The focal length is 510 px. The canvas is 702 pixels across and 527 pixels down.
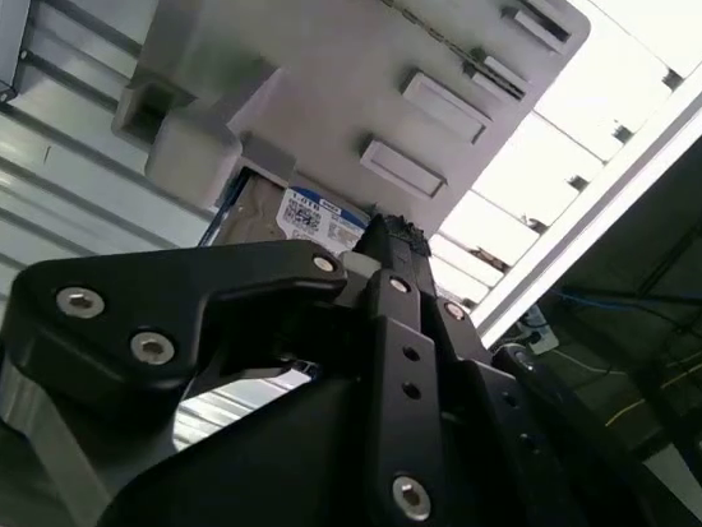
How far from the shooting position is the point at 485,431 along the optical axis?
0.085m

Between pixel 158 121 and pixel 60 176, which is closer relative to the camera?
pixel 158 121

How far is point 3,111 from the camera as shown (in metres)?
0.330

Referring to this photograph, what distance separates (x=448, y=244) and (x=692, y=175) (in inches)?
42.82

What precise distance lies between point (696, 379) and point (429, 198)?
150.5 centimetres

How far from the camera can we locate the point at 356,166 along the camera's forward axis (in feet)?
1.084

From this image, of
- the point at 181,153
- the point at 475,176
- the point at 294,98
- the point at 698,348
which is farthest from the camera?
the point at 698,348

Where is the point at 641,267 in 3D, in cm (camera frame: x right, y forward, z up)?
(74.7, 128.1, -1.0)

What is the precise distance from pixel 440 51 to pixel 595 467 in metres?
0.257

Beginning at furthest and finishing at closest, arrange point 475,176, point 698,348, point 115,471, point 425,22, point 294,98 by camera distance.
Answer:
point 698,348 → point 475,176 → point 294,98 → point 425,22 → point 115,471

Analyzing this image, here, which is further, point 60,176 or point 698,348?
point 698,348

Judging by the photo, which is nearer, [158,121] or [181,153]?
[181,153]

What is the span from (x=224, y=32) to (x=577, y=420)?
0.915 ft

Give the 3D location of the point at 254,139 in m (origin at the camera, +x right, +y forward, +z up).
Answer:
(-0.060, 0.319, 0.077)

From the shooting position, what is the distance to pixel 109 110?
1.072 ft

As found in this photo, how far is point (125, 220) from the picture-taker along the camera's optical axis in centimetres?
36.7

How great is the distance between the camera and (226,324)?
9.4 centimetres

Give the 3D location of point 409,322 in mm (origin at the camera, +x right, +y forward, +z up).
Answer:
(12, 108, -13)

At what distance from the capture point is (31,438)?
7.0 centimetres

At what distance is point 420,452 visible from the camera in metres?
0.070

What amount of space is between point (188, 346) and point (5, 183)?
36.2cm

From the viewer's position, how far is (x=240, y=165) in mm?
295

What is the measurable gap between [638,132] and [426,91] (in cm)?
14.3
